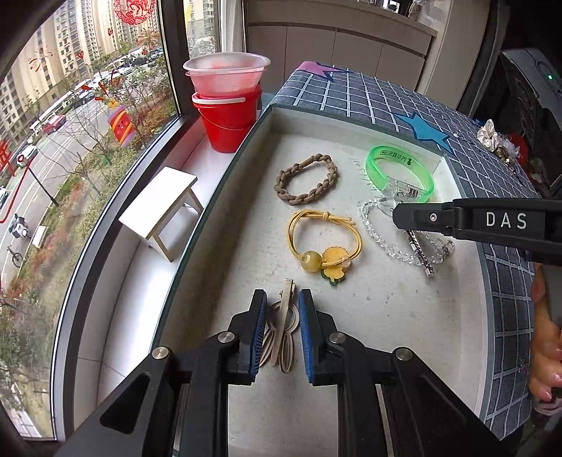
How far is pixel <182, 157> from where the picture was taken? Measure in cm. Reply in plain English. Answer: 96.2 cm.
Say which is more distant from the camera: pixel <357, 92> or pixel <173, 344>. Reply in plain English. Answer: Probably pixel <357, 92>.
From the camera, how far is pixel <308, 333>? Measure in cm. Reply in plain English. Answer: Depth: 8.4 cm.
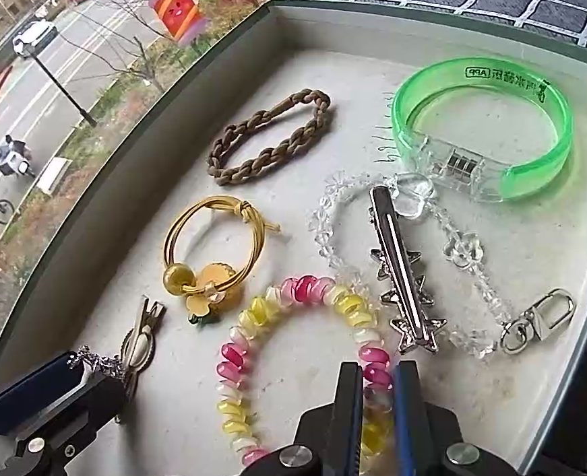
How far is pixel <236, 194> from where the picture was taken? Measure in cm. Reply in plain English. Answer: 18.9 cm.
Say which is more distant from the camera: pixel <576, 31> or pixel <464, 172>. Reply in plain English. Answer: Probably pixel <576, 31>.
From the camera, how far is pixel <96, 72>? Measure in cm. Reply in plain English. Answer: Depth: 78.4 cm.
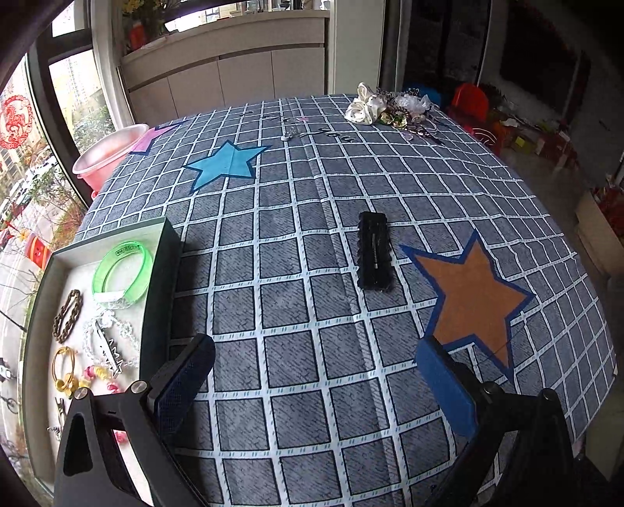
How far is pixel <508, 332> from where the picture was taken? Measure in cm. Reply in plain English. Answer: 15.6 cm.
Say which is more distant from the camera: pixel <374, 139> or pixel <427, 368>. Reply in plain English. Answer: Probably pixel <374, 139>.
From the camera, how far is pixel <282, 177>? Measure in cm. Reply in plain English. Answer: Depth: 26.8 cm.
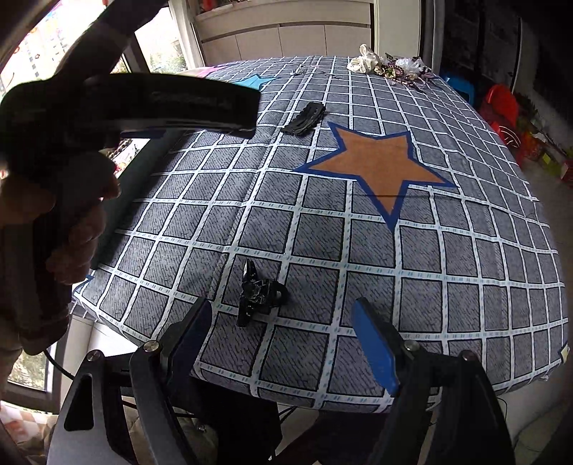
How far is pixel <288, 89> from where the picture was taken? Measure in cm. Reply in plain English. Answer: 31.1 cm.
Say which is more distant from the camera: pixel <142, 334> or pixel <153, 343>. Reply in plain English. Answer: Probably pixel <142, 334>.
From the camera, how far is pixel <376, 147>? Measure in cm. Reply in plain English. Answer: Depth: 20.2 cm.
